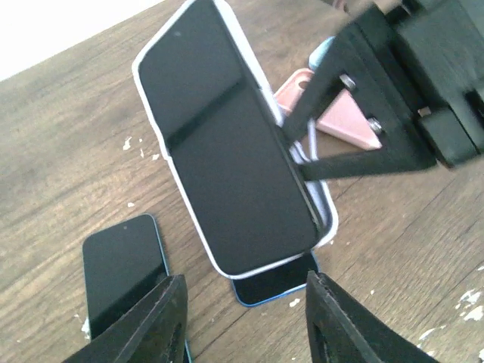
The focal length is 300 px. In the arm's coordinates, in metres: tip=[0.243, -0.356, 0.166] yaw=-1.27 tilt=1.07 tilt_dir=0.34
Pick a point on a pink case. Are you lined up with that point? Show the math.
Pink case: pixel (343, 121)
Going straight down, the gripper lands at: (263, 351)
Gap right in the image: about 0.099 m
Gap up in the image: about 0.222 m
Image right, in the arm's axes = (cos(yaw), sin(yaw)) = (cos(-1.27), sin(-1.27)) = (0.296, -0.955)
Image up, in the arm's axes = (-sin(yaw), cos(yaw)) = (0.955, 0.296)
Move = gap right * image right + gap up * image up = 0.099 * (0.296, -0.955) + 0.222 * (0.955, 0.296) = (0.241, -0.029) m
Goal = tip + move = (0.243, -0.356) + (0.241, -0.029) = (0.484, -0.385) m
Length of the move = sqrt(0.241^2 + (-0.029)^2) = 0.243 m
Lined up (within 0.02 m)? 0.243 >= 0.02, so no
